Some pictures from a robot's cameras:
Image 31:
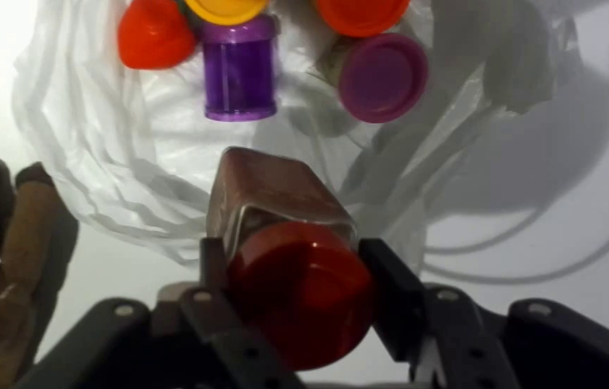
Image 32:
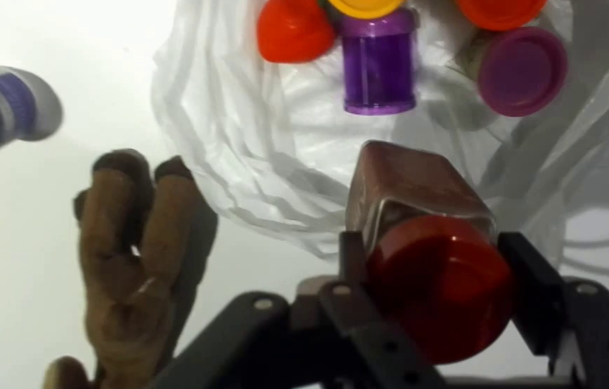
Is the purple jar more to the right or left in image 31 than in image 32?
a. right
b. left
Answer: b
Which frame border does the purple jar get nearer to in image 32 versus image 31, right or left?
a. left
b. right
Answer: b
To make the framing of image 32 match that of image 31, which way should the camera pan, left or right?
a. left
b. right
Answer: b
